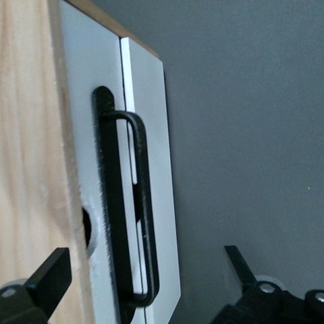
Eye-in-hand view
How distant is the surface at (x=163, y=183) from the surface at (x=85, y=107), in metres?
Roughly 0.160 m in a straight line.
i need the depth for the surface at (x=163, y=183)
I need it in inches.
Maybe 12.8 in.
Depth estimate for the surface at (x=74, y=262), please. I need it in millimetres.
The surface at (x=74, y=262) sits about 176 mm away.
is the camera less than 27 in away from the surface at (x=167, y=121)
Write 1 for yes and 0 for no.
1
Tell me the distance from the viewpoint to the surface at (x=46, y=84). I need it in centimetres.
The surface at (x=46, y=84) sits about 16.6 cm away.
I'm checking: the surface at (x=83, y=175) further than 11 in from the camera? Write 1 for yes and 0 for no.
0
